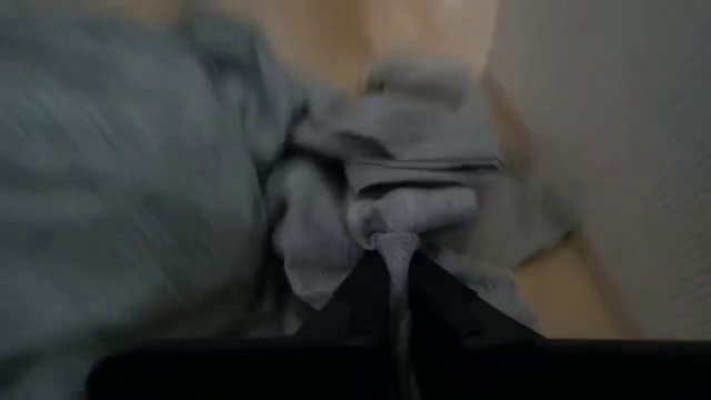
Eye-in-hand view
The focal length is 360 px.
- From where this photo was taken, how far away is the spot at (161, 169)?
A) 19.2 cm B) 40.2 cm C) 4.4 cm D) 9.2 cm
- D)
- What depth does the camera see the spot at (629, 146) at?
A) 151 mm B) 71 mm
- A)
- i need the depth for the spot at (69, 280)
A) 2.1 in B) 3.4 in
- B)
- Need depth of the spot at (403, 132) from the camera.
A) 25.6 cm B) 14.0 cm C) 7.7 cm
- B)
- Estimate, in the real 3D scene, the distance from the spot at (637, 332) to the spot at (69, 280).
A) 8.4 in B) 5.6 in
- A)
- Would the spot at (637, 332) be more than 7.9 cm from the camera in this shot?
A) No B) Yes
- B)
